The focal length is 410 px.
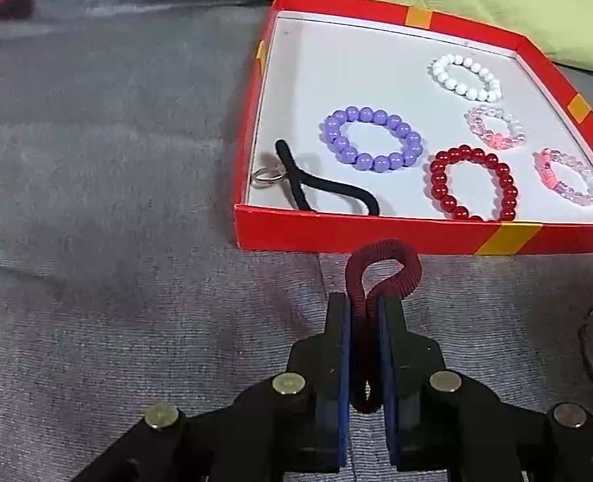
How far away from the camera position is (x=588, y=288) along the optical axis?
0.617 feet

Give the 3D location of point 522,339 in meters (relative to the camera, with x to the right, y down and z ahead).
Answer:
(0.107, 0.050, 0.170)

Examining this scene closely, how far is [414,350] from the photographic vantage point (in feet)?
0.303

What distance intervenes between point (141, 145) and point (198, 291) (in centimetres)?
10.6

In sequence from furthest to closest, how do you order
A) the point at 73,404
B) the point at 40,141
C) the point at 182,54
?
the point at 182,54 → the point at 40,141 → the point at 73,404

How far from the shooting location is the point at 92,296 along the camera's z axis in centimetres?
16.8

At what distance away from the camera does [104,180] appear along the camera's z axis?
0.210m

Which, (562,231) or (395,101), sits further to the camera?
(395,101)

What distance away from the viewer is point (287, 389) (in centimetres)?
8.3

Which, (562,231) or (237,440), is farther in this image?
(562,231)

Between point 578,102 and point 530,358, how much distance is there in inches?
9.56

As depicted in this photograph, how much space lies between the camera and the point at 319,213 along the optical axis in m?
0.172

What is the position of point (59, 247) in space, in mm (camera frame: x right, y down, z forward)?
(-120, 6, 181)

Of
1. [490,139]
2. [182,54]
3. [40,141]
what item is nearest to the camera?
[40,141]

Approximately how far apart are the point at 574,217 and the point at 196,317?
0.229 metres

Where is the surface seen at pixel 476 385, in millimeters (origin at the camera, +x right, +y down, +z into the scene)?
(37, 32, 76)

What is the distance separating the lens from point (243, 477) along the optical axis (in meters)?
0.061

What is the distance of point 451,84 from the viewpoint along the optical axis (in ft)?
0.932

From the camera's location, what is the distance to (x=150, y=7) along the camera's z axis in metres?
0.374

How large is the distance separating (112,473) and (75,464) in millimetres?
96

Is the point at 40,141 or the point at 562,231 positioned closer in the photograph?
the point at 562,231

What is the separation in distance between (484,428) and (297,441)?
36 mm

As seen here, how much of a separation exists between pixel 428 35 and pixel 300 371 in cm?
36.7
